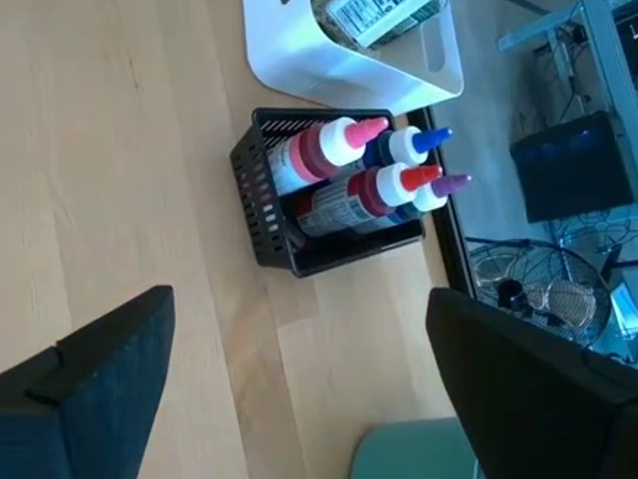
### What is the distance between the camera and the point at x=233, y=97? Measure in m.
0.361 m, roughly.

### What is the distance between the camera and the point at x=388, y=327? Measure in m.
0.438 m, roughly.

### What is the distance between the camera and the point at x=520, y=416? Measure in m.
0.080 m, roughly.

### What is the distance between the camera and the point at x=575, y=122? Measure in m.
2.693 m, roughly.

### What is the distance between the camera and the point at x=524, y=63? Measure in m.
3.258 m, roughly.

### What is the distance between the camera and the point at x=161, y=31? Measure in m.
0.325 m, roughly.

